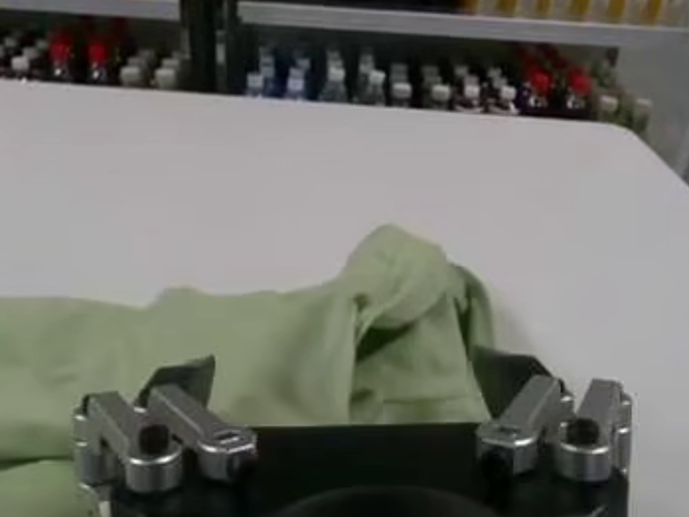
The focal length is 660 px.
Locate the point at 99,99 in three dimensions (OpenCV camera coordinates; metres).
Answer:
(-0.212, -0.138, 0.556)

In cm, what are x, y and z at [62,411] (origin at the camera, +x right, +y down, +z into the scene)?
(-11.5, 6.2, 26.7)

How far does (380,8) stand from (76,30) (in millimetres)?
649

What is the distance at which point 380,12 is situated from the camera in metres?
1.199

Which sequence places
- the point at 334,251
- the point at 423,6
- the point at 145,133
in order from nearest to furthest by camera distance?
the point at 334,251, the point at 145,133, the point at 423,6

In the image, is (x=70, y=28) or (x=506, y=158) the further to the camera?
(x=70, y=28)

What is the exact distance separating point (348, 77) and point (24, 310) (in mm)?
1140

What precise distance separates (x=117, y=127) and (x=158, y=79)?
84.2cm

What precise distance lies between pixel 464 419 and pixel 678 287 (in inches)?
7.38

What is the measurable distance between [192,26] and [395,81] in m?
0.426

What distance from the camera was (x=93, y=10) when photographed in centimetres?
120.5

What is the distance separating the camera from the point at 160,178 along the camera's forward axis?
1.476ft

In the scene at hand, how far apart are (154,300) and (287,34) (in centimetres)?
124.6

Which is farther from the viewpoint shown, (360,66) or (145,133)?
(360,66)

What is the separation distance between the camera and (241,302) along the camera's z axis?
33.8 cm

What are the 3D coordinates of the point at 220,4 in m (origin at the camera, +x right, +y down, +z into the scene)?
(-0.225, -0.458, 1.155)

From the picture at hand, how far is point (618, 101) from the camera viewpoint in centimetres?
133.4

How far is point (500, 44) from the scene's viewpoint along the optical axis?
1481mm

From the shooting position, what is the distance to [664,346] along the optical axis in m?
0.347

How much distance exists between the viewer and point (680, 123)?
137.3 centimetres

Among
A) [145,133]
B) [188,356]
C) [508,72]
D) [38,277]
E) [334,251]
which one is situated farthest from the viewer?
[508,72]

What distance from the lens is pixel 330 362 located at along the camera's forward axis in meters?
0.302
